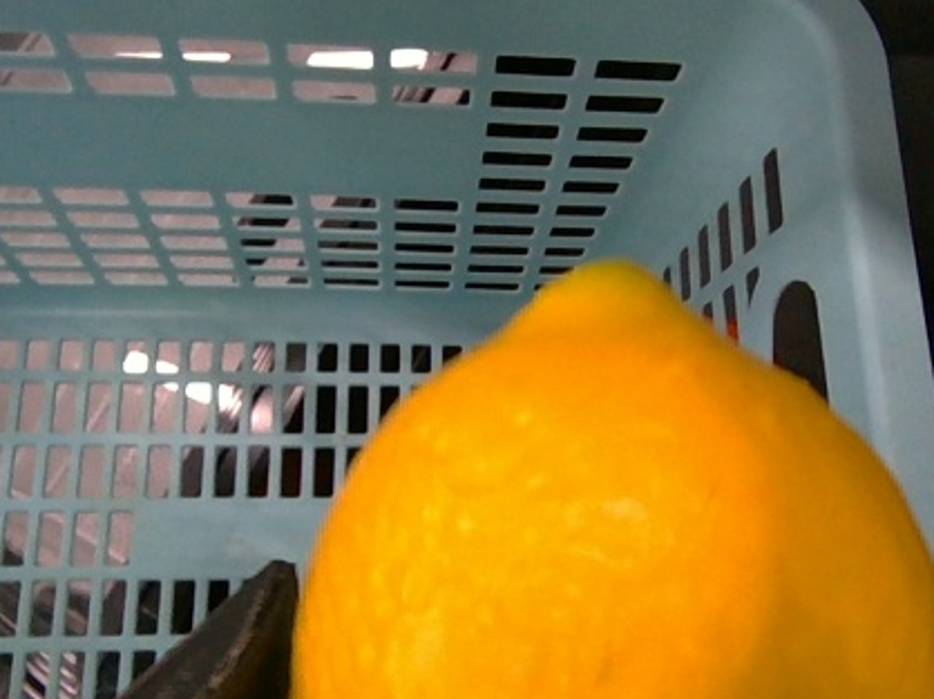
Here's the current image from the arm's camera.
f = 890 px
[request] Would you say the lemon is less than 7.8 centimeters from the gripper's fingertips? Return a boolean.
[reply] true
